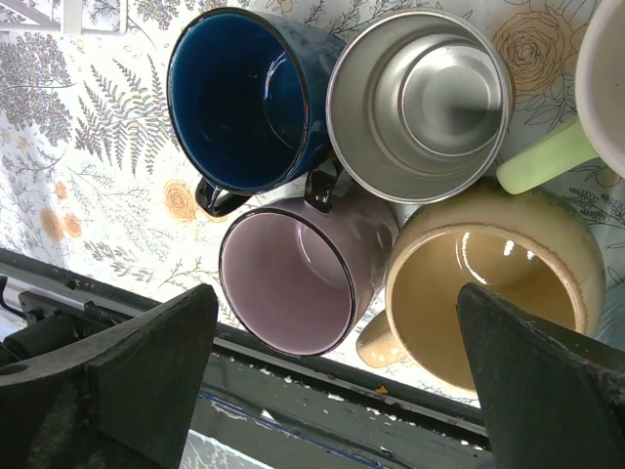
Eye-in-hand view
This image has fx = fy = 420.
Which is at a greater distance from the camera, the point at (434, 288) or the point at (192, 426)?
point at (192, 426)
Q: distance between the point at (434, 288) and the point at (192, 426)? Use m. Leave out the unit.
0.38
Looking at this photo, what's the depth of the point at (464, 304)? Use m. Leave out the unit.
0.14
please estimate depth for the point at (393, 319)
Use m. Leave out the unit.
0.20
how far away is the point at (367, 124) from the camera in this shot
Use m. Leave out the unit.
0.22
